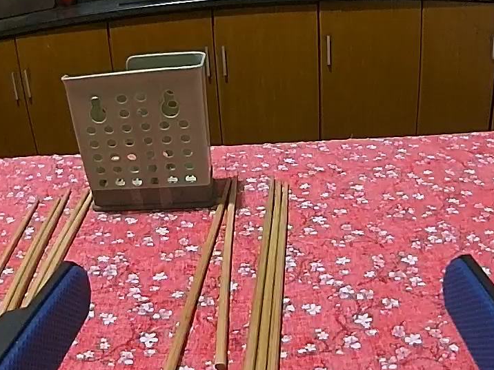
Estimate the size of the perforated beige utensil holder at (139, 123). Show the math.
Real size ≈ 15.9 cm
Opposite edges: (133, 56), (143, 210)
Size in pixels = √((143 - 133)² + (210 - 56)²) = 154 px
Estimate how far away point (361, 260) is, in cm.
33.5
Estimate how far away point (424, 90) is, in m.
1.668
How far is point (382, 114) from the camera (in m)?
1.688
